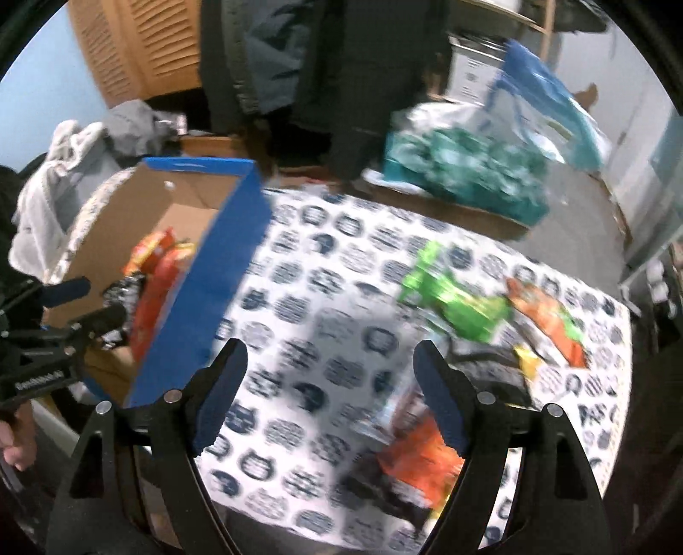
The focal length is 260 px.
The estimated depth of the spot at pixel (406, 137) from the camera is 45.8 cm.
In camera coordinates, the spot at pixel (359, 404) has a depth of 25.8 cm.
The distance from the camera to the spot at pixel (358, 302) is 30.6 cm.
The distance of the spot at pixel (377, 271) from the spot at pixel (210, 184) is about 26.1 cm.
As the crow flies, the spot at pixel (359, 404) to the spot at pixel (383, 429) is 4.0 cm.
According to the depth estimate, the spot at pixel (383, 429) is 24.5 cm from the camera.
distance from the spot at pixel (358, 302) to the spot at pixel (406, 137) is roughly 36.3 cm
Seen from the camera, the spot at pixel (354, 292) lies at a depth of 31.1 cm.
